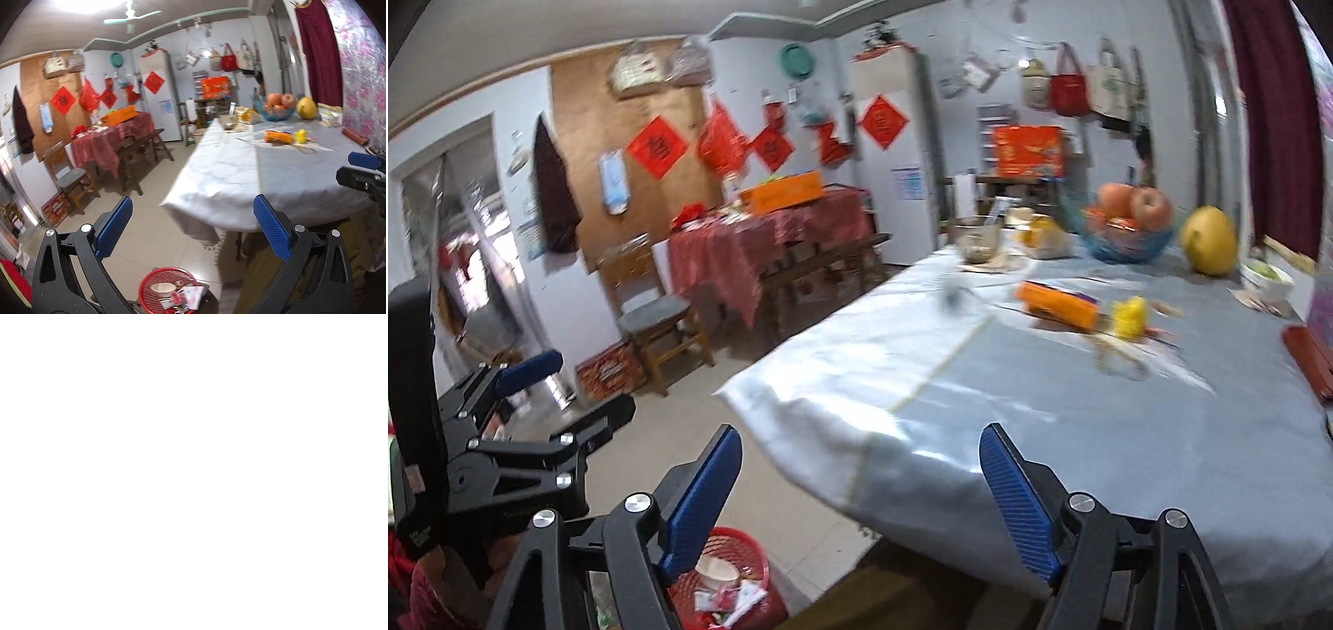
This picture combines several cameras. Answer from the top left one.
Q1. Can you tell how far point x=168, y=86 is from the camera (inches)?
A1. 92.9 in.

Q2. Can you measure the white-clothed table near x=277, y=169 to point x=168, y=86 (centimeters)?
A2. 244.7 cm.

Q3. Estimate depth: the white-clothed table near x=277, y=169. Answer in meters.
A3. 0.333 m.

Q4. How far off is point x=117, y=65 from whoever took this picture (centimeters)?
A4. 231.5 cm.

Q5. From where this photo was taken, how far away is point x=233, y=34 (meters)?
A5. 1.901 m.

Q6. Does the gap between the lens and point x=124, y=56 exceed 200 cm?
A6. Yes.

